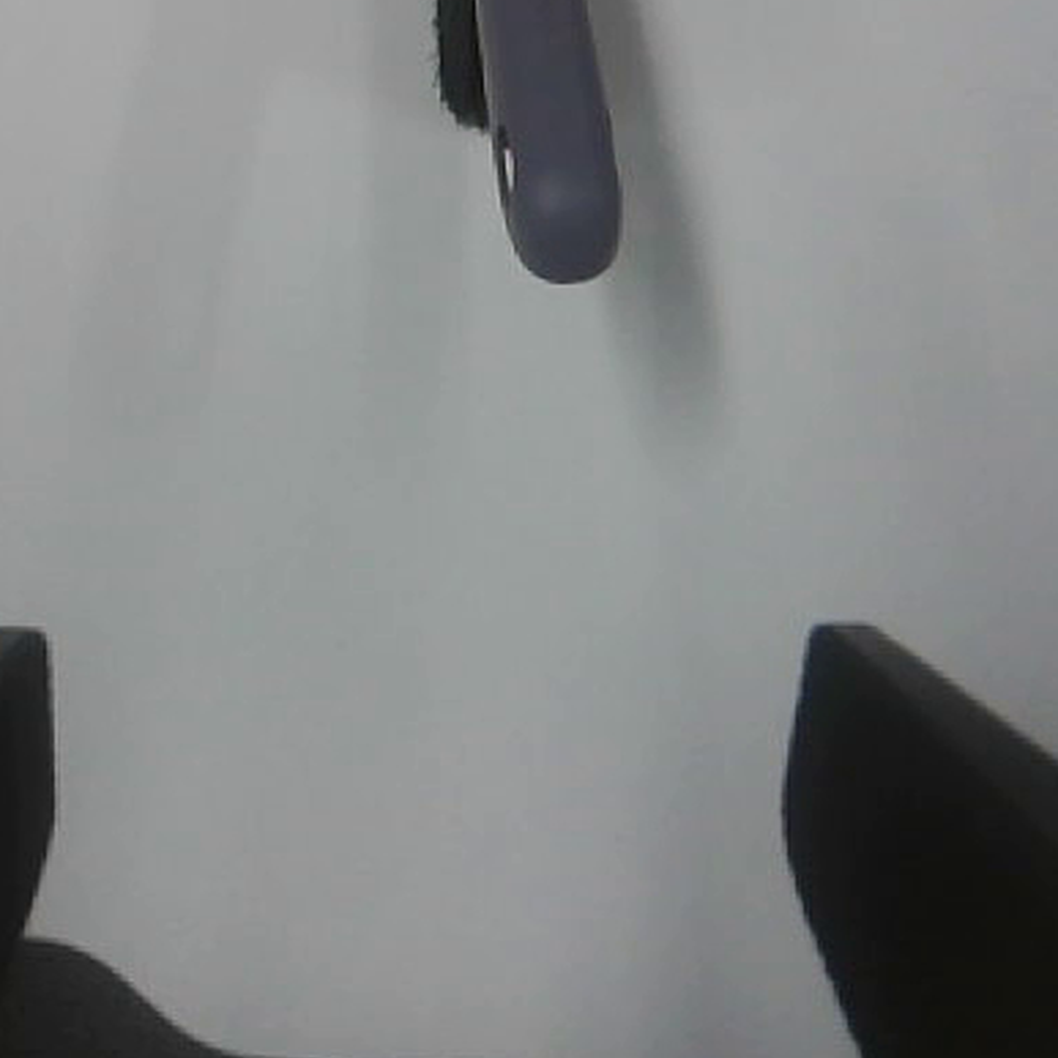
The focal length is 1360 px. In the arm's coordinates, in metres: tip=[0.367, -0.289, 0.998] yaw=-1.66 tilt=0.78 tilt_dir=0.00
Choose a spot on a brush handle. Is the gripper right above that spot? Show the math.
Brush handle: at (515, 6)
Going straight down, the gripper lands at: (475, 889)
Offset right in the image ~ 0.015 m
Offset up in the image ~ 0.194 m
Image right, in the arm's axes = (cos(yaw), sin(yaw)) = (cos(-1.66), sin(-1.66)) = (-0.089, -0.996)
Image up, in the arm's axes = (-sin(yaw), cos(yaw)) = (0.996, -0.089)
Move = offset right * image right + offset up * image up = 0.015 * (-0.089, -0.996) + 0.194 * (0.996, -0.089) = (0.192, -0.032) m
Target = tip + move = (0.367, -0.289) + (0.192, -0.032) = (0.559, -0.321) m
Distance to move = sqrt(0.192**2 + (-0.032)**2) = 0.195 m
Lined up (within 0.02 m)? 0.195 >= 0.02, so no
